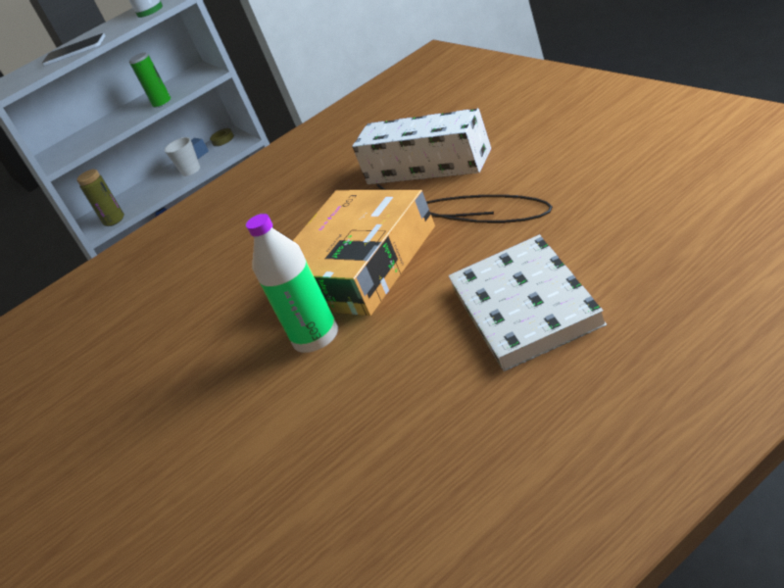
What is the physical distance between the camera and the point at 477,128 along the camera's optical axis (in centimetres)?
146.1

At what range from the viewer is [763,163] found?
4.049 ft

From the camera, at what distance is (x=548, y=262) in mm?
1184

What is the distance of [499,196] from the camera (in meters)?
1.383

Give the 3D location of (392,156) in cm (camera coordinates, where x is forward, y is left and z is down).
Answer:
(149.7, -0.1, -22.0)

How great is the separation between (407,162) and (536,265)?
0.387 meters

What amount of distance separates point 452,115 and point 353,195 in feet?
0.715

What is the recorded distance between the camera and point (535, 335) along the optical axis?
1082 mm

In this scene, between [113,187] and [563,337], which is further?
[113,187]

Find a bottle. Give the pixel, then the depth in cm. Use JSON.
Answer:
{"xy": [290, 287], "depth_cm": 118.2}

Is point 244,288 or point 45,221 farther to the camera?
point 45,221

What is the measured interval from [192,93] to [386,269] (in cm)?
133.1

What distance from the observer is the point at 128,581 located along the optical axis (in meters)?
1.025

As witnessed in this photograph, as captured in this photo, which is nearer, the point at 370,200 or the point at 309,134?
the point at 370,200

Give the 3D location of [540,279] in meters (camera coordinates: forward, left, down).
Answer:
(1.161, -0.184, -0.018)

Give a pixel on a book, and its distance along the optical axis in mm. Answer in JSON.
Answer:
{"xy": [525, 302], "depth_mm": 1136}

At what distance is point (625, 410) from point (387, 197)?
1.729 feet

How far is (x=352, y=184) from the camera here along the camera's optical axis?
5.158 feet

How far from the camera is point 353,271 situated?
4.057ft
